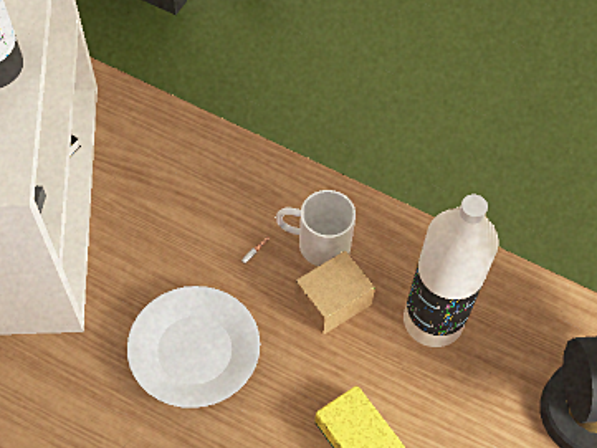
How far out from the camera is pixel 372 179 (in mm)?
2425

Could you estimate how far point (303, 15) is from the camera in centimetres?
268.6

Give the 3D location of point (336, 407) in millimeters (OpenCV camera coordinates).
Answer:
(50, 242, 1262)

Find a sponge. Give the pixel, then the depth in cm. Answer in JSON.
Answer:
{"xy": [359, 435], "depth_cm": 124.4}

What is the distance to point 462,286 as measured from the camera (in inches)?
46.67

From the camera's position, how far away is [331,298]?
132.1 cm

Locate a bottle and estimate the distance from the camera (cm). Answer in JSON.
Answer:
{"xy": [450, 273], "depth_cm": 116.0}

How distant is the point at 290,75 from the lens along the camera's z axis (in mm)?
2582

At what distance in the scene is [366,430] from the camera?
1.247 meters

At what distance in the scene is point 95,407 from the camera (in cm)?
129.4

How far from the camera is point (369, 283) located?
1334 millimetres
